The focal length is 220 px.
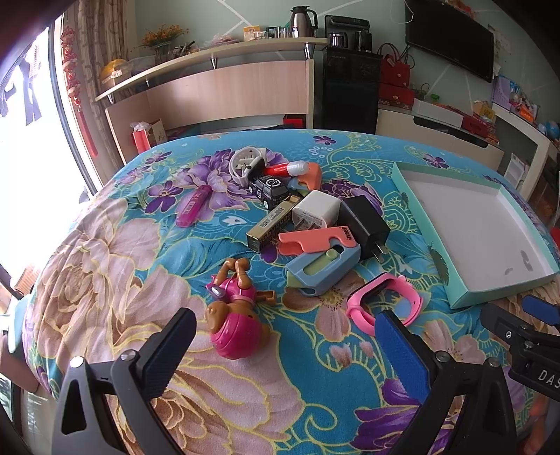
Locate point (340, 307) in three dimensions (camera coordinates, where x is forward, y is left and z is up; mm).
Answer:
(167, -46, -50)

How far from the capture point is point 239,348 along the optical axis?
0.403 ft

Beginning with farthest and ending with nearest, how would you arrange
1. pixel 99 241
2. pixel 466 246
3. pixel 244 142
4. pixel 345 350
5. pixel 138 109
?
pixel 138 109 > pixel 244 142 > pixel 99 241 > pixel 466 246 > pixel 345 350

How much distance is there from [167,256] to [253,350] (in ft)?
0.46

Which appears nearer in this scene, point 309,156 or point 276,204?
point 276,204

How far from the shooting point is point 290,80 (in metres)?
1.07

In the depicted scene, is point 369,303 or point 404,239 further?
point 404,239

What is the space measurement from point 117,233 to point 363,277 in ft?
1.02

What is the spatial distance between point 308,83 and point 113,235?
3.140 feet

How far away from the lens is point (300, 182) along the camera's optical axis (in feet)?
0.88

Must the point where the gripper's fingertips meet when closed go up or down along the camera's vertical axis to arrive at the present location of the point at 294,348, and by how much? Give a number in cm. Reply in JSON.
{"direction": "down", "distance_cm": 4.0}

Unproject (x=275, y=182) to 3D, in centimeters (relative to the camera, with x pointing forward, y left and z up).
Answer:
(24.8, 1.0, 7.6)

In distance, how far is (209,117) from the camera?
1282 mm

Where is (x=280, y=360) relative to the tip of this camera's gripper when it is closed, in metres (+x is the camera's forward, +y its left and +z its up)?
(0.009, 0.002, -0.047)

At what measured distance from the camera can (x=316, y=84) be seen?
45.50 inches

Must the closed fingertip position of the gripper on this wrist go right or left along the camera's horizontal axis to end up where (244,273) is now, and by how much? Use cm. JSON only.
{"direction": "left", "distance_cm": 3.0}

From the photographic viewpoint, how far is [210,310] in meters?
0.13

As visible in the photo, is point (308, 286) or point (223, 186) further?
point (223, 186)

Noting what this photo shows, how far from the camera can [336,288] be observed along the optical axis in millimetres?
180

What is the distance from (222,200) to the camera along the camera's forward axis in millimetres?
271

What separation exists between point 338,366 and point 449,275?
13.1cm

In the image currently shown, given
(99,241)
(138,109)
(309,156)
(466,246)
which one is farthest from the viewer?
(138,109)

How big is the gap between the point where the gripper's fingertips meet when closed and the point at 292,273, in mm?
45

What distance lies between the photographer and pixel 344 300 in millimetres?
171

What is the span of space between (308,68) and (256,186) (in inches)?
34.00

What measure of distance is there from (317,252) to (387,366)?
0.11 m

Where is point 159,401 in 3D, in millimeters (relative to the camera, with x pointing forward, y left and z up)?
(112, 96, -120)
